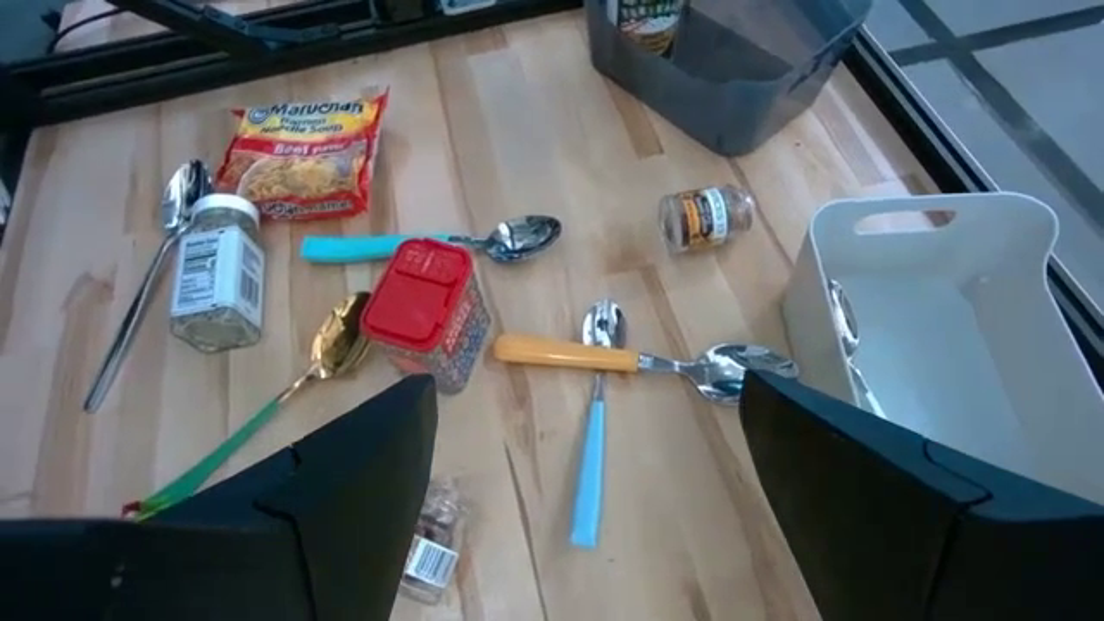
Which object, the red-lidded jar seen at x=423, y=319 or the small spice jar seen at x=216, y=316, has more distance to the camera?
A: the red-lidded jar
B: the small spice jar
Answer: B: the small spice jar
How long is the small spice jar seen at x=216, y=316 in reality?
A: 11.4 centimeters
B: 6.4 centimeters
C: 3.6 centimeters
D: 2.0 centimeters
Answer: A: 11.4 centimeters
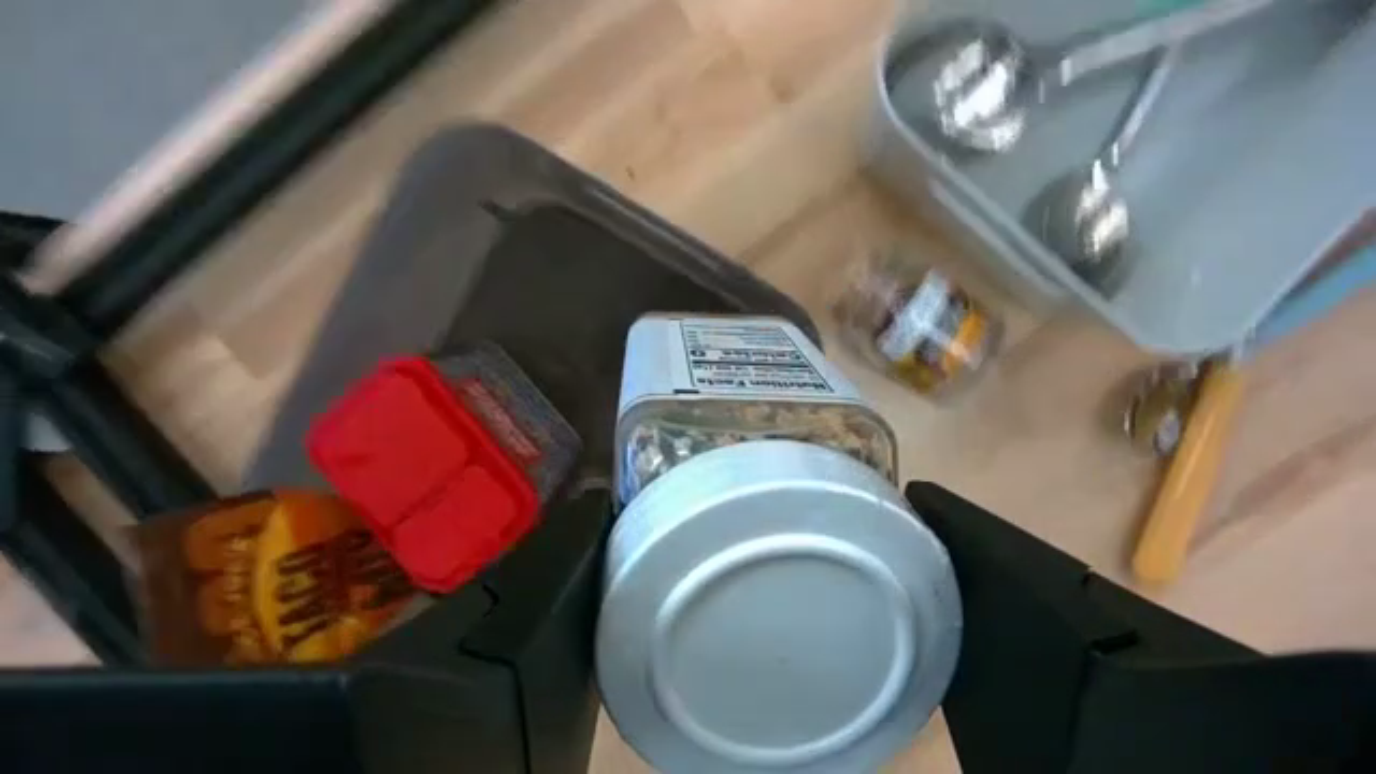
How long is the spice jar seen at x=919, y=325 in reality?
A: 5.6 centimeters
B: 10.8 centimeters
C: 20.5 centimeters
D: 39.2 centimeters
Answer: A: 5.6 centimeters
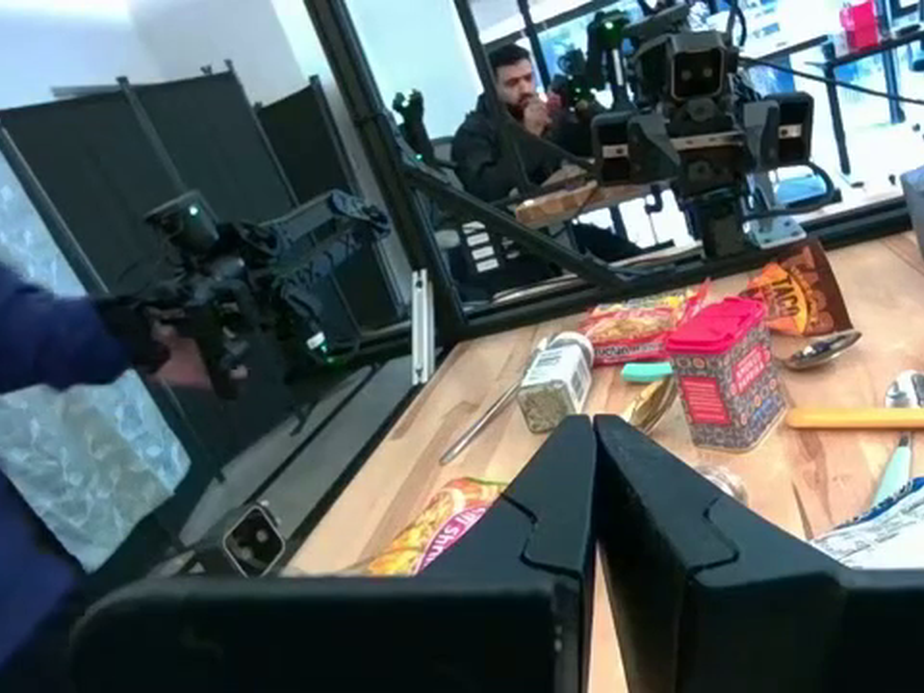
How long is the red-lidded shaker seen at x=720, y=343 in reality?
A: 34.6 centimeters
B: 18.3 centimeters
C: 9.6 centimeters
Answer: C: 9.6 centimeters
